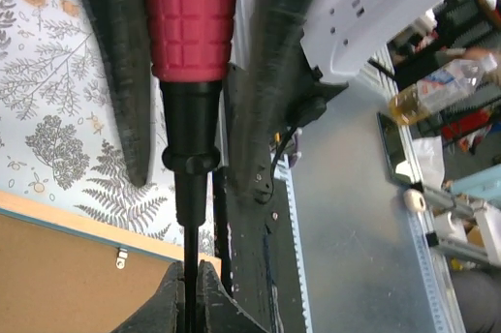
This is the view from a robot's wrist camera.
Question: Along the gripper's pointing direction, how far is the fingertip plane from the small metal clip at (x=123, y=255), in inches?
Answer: About 4.8 inches, forward only.

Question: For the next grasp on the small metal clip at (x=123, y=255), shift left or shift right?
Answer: That's left.

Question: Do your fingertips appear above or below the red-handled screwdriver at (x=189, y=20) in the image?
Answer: The fingertips appear below the red-handled screwdriver at (x=189, y=20) in the image.

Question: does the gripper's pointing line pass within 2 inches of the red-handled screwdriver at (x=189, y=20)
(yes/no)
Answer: no

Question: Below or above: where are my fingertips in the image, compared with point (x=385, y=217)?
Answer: In the image, the fingertips are below point (x=385, y=217).

